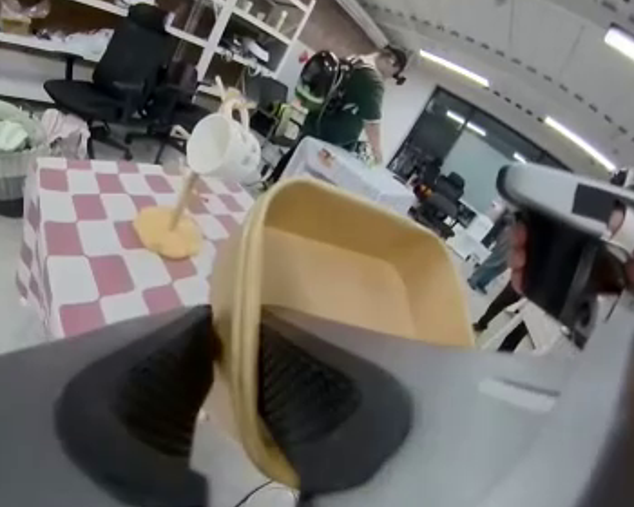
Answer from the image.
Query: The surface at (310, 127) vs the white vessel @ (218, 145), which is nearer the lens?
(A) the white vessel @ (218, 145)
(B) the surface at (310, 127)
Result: A
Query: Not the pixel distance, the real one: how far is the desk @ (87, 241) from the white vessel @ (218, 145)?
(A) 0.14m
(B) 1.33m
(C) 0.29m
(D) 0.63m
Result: C
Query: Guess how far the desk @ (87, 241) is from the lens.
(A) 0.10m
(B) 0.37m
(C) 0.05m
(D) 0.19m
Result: B
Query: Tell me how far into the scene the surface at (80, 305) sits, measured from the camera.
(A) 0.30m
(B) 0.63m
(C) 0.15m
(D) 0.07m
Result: A
